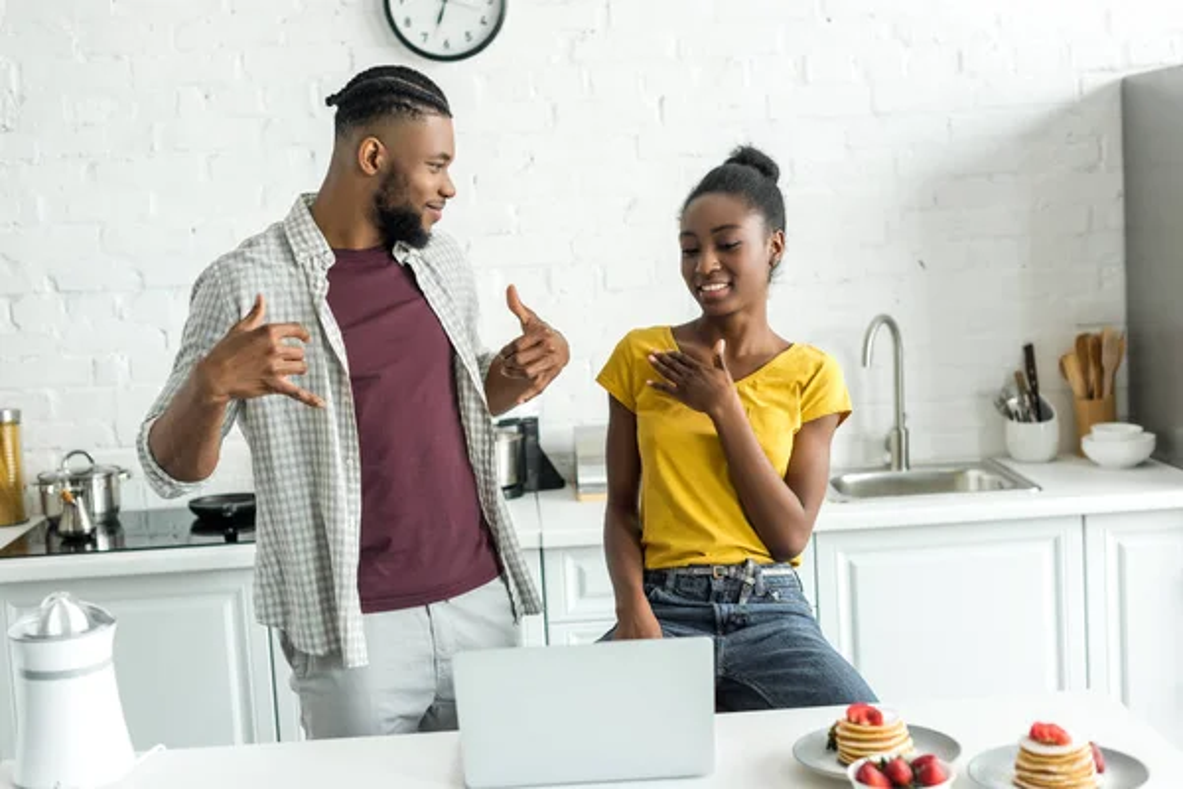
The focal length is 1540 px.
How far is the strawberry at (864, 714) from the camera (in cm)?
186.4
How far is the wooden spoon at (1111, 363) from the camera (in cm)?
383.2
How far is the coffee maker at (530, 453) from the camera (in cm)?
365.8
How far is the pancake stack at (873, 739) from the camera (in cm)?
184.1
